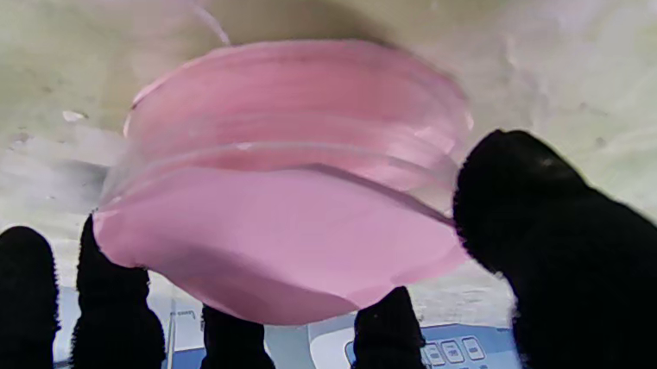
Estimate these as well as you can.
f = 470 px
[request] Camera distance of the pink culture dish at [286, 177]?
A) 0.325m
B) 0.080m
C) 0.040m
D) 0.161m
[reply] B
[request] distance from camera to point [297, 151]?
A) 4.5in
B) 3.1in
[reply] B
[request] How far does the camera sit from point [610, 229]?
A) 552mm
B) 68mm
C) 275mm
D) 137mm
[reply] B
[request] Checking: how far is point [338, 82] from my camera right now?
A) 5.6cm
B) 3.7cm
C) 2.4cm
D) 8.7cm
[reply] D
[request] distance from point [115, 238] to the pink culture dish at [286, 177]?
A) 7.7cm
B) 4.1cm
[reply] B
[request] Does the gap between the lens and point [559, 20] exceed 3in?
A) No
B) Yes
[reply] B
